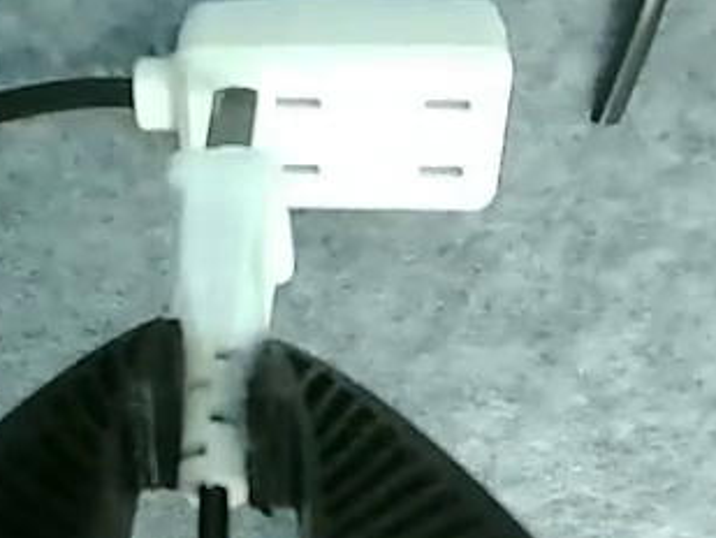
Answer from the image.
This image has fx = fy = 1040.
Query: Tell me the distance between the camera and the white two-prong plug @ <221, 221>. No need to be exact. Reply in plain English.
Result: Close to 13 cm.
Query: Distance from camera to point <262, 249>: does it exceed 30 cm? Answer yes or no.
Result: no
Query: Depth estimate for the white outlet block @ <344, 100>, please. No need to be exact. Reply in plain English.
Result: About 15 cm from the camera.
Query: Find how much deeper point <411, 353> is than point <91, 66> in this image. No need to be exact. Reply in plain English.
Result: That's about 4 cm.
